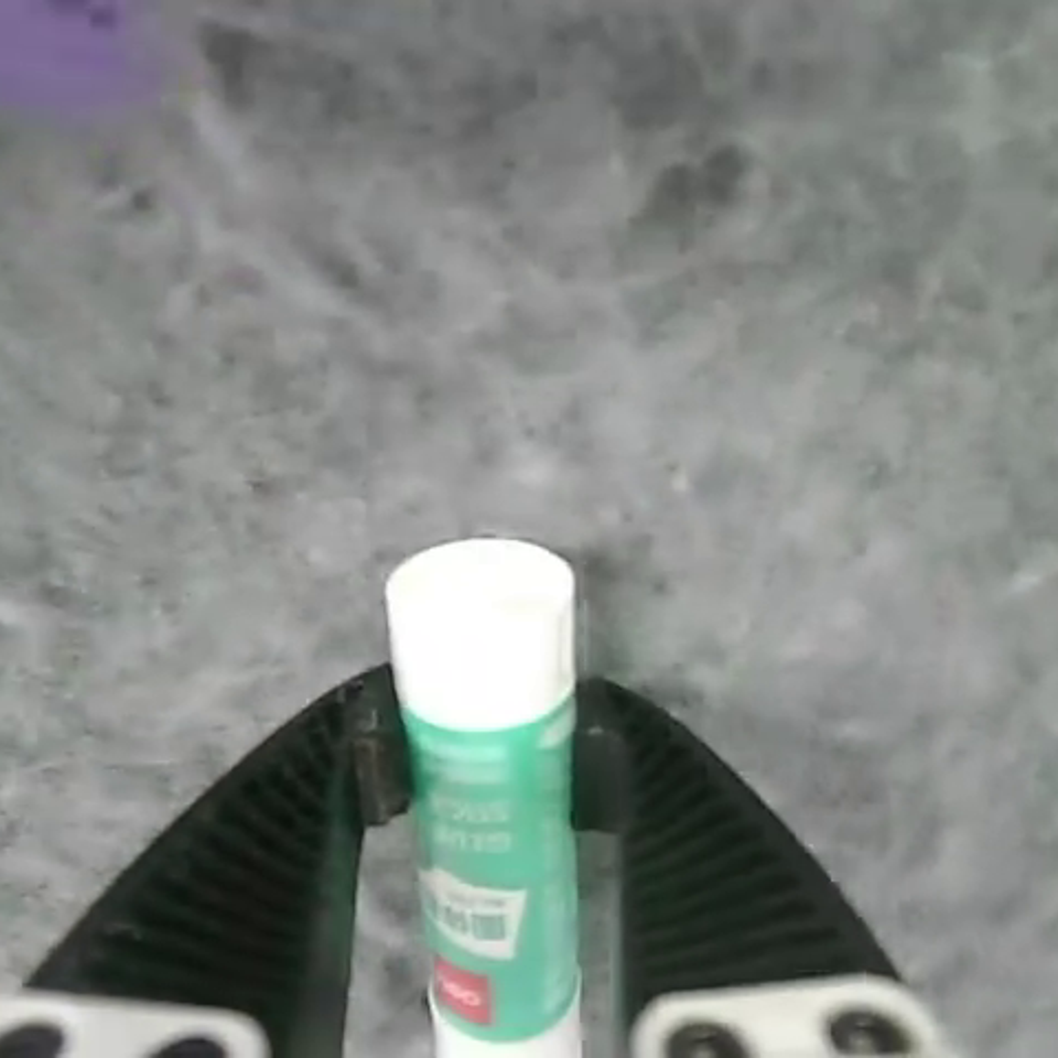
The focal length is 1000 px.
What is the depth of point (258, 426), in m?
0.128
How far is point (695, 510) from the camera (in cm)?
13.0
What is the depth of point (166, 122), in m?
0.111
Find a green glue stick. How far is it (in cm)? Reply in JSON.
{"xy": [477, 607], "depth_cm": 10.8}
